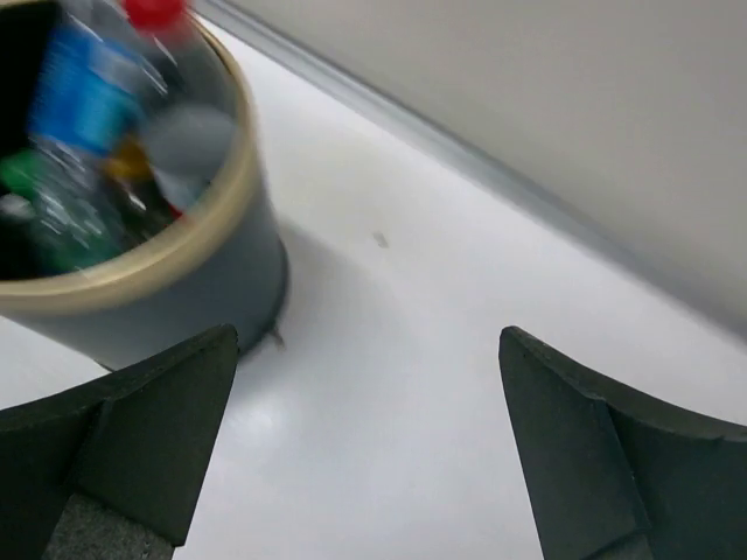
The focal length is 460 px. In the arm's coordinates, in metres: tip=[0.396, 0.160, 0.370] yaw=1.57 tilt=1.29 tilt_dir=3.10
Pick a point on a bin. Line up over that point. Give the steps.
Bin: pixel (214, 268)
Going straight down, the gripper lands at: (337, 434)
Offset right in the picture ≈ -0.089 m
Offset up in the picture ≈ 0.081 m
Picture right, in the arm's axes = (cos(yaw), sin(yaw)) = (cos(1.57), sin(1.57)) = (0.001, 1.000)
Picture up, in the arm's axes = (-sin(yaw), cos(yaw)) = (-1.000, 0.001)
Move = offset right × picture right + offset up × picture up = -0.089 × (0.001, 1.000) + 0.081 × (-1.000, 0.001) = (-0.081, -0.089) m
Goal = tip + move = (0.396, 0.160) + (-0.081, -0.089) = (0.315, 0.071) m
Distance to move = √((-0.081)² + (-0.089)²) = 0.120 m
Lined up before moving (within 0.02 m)? 0.120 ≥ 0.02, so no
